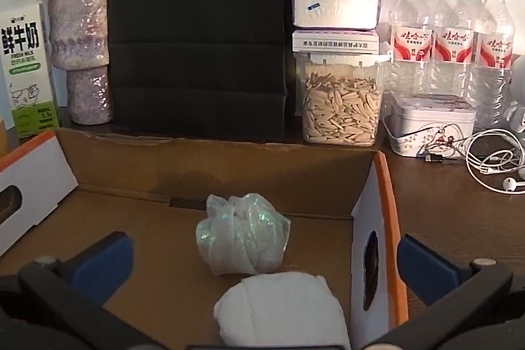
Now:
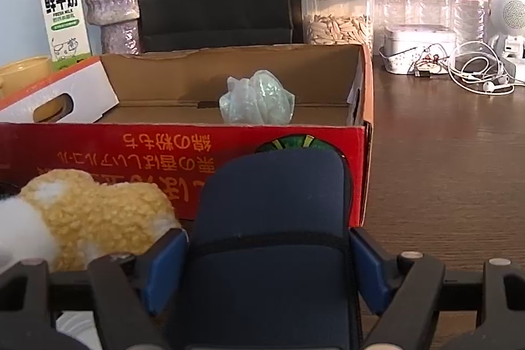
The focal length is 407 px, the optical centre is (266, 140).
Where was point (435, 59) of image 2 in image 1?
[449, 141]
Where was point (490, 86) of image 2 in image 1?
[512, 184]
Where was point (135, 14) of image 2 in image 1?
[104, 61]
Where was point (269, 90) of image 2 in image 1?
[260, 224]
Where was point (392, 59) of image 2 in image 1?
[401, 140]
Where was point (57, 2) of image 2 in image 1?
[16, 42]
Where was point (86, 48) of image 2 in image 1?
[49, 96]
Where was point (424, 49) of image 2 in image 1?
[438, 130]
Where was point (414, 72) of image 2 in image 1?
[424, 155]
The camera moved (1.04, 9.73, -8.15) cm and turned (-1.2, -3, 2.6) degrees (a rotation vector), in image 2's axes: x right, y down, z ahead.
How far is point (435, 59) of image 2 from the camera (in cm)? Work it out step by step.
In image 1: (449, 141)
Lens distortion: too large to triangulate
Estimated depth ≈ 54.1 cm
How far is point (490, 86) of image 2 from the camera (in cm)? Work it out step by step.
In image 1: (512, 184)
Lens distortion: too large to triangulate
Estimated depth ≈ 46.0 cm
